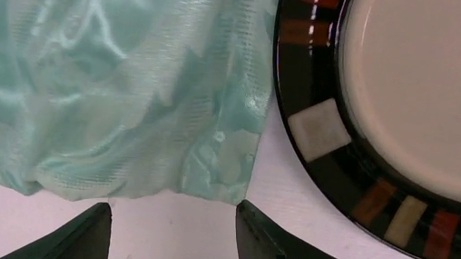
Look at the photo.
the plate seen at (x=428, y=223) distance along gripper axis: 0.4 inches.
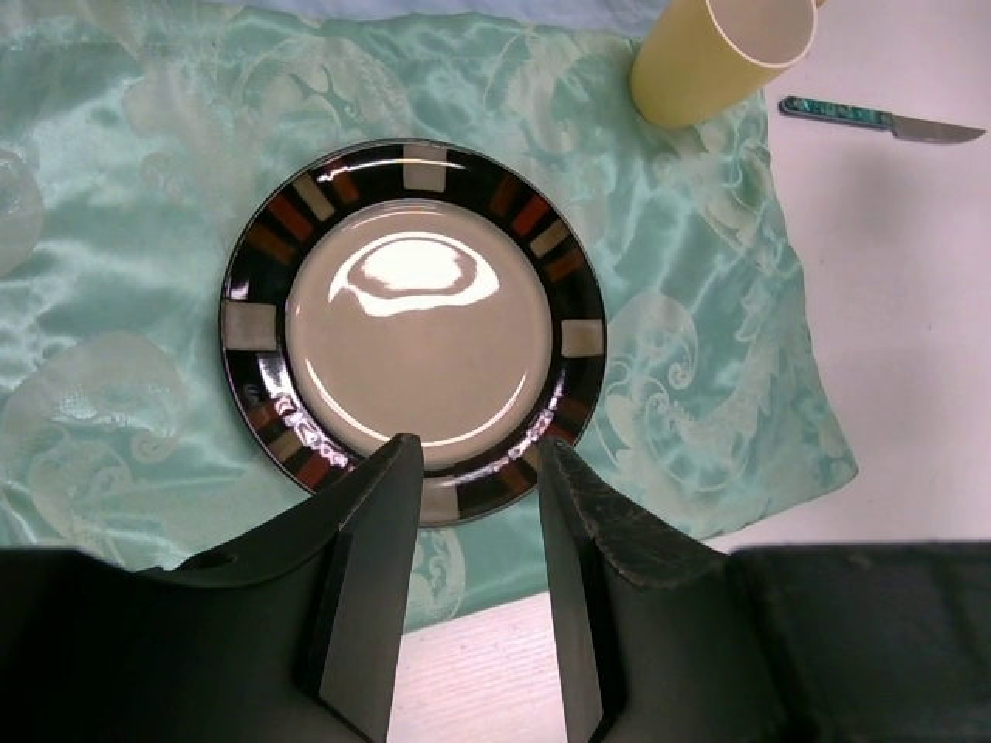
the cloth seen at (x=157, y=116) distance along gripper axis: 9.3 inches.
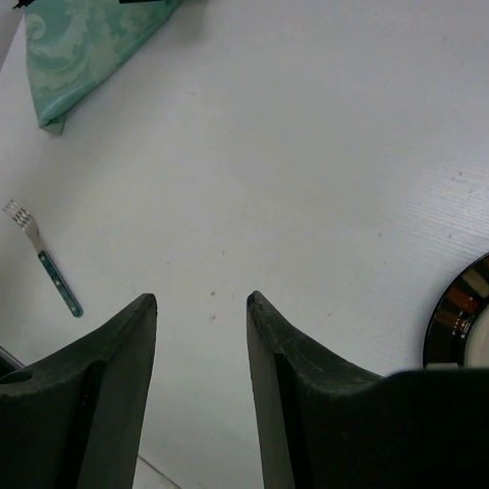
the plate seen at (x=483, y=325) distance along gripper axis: 3.2 inches.
